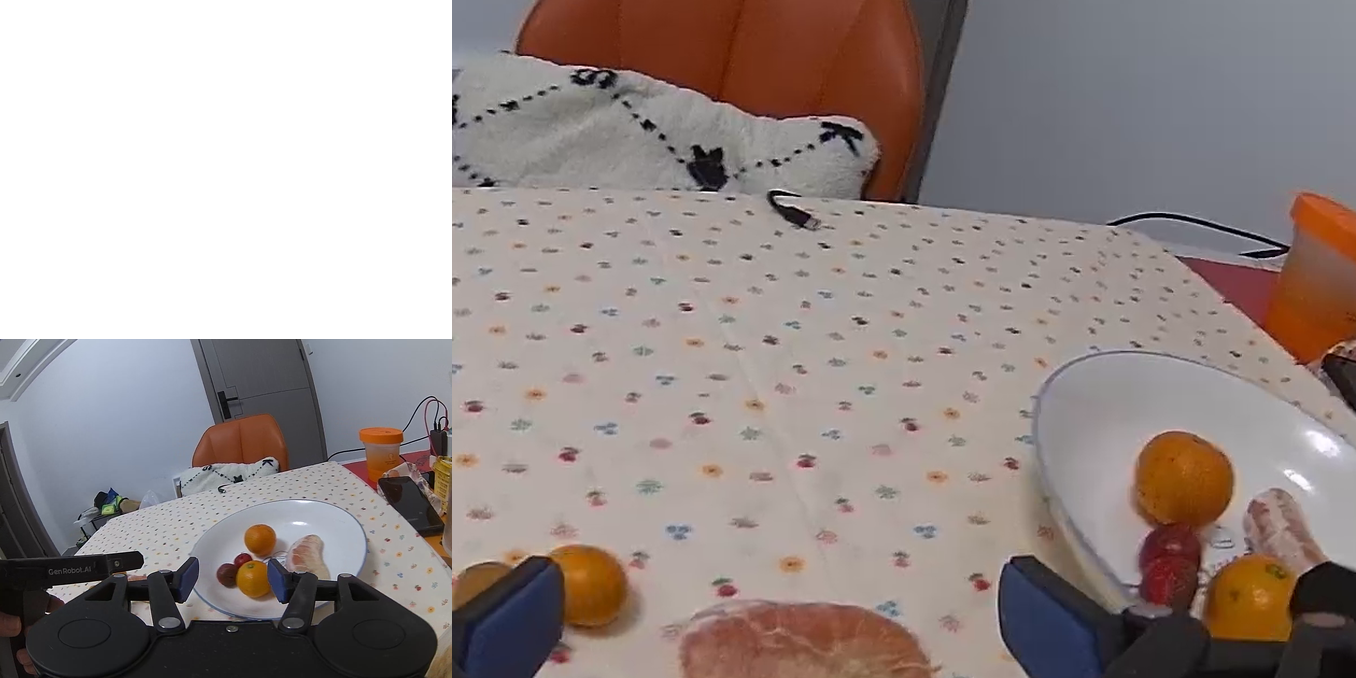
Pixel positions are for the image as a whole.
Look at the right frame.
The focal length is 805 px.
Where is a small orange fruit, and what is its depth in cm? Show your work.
Location: (589, 583)
Edges: (583, 544), (603, 628)
Span in the image = sqrt((603 - 583)**2 + (628 - 544)**2) = 86 px
Real span ~ 2.5 cm
Distance from the camera = focal length * real span / span in the image = 805 * 2.5 / 86 = 23.4 cm
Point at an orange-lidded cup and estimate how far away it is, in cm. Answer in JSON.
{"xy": [1332, 284], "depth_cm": 46.9}
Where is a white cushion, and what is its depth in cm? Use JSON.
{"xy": [655, 139], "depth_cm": 81.1}
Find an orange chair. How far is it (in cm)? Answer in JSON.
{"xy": [730, 26], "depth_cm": 90.7}
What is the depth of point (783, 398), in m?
0.339
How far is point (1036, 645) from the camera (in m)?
0.124
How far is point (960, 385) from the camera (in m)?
0.374
